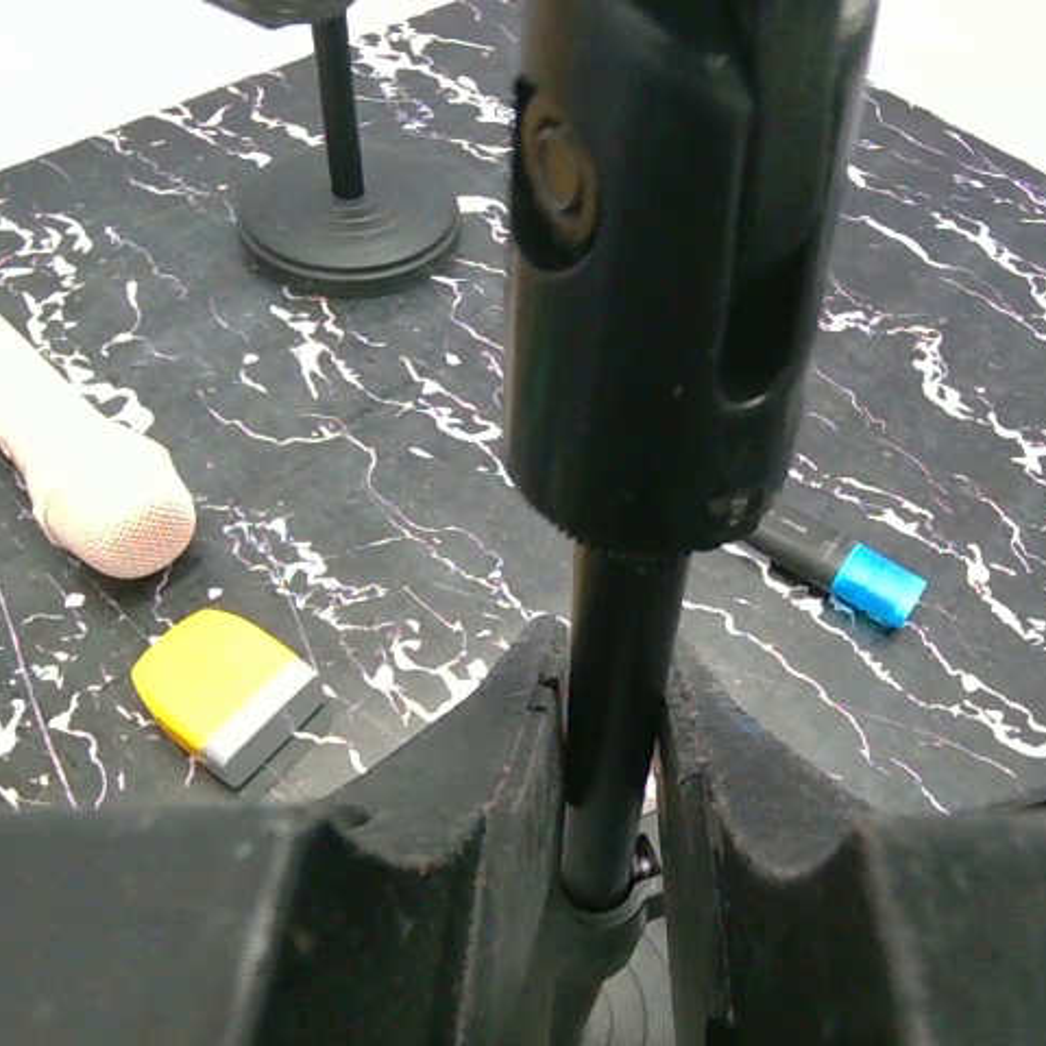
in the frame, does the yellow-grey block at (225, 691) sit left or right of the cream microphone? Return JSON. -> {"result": "right"}
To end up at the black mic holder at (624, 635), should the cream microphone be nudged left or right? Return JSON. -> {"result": "right"}
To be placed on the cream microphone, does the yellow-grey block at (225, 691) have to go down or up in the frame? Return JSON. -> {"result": "up"}
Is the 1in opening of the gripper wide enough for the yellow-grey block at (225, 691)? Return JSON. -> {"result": false}
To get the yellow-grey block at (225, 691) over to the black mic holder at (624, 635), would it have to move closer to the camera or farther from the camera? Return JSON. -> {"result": "closer"}
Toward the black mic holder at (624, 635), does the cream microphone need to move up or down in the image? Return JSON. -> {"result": "down"}
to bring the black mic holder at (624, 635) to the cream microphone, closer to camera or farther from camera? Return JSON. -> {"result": "farther"}
